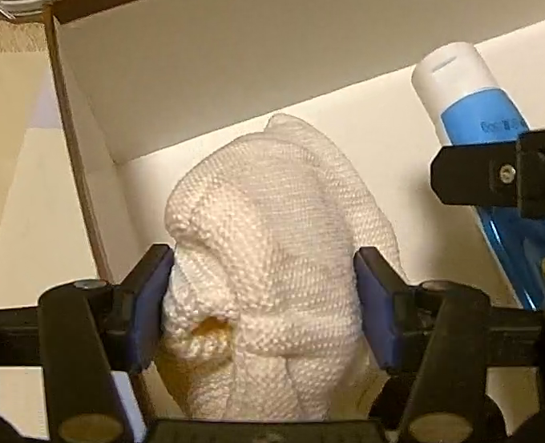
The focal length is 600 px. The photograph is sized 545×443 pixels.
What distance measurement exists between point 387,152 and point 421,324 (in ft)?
0.680

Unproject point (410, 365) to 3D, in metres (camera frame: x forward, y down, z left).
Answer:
(0.107, 0.027, -0.025)

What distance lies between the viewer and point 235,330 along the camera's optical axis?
12.9 centimetres

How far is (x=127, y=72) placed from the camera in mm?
245

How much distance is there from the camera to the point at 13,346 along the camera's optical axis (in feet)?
0.316

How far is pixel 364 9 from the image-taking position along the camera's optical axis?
266 millimetres

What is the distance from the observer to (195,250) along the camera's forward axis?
0.135 meters

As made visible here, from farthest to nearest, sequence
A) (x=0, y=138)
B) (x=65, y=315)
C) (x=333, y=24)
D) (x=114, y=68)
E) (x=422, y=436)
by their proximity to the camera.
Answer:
(x=0, y=138) > (x=333, y=24) > (x=114, y=68) > (x=65, y=315) > (x=422, y=436)

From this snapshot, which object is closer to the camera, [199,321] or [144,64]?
[199,321]

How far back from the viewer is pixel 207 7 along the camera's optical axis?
0.751 ft

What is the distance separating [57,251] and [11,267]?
0.026 meters

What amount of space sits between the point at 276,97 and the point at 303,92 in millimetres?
16

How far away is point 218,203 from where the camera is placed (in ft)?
0.440

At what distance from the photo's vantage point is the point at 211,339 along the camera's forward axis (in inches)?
5.14

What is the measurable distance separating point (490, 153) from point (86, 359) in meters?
0.118

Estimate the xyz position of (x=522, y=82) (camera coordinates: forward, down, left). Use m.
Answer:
(0.321, -0.077, -0.147)

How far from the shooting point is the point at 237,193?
0.136 m

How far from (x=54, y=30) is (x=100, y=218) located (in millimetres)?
78

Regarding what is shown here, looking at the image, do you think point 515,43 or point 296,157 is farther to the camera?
point 515,43

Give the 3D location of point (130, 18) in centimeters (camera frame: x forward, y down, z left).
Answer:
(21.8, -7.8, 5.6)

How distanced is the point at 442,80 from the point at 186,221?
11.1cm

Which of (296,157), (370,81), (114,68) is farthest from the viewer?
(370,81)
